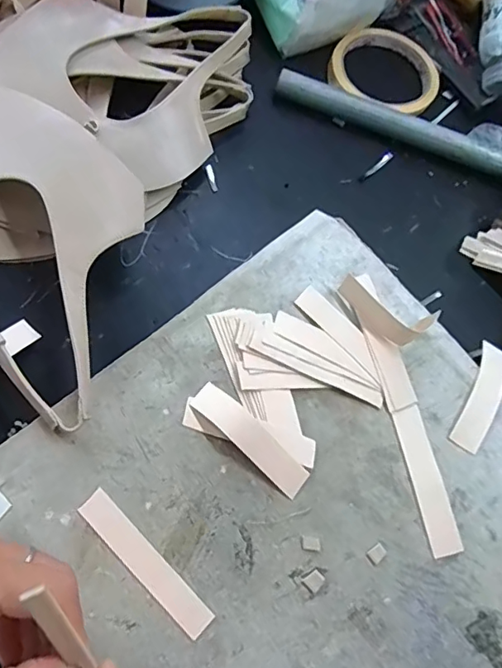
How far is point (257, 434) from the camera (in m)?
0.30
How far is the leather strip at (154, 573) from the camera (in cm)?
27.6
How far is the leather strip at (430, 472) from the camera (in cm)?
30.9
